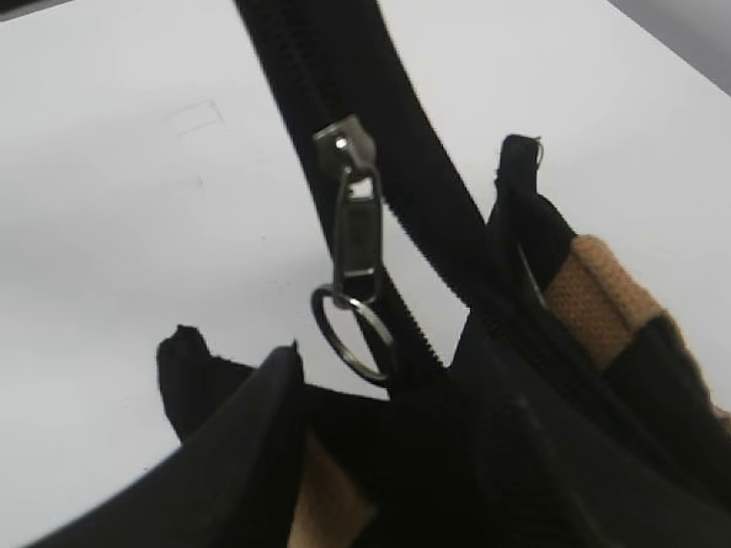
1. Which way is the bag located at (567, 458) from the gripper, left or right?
right
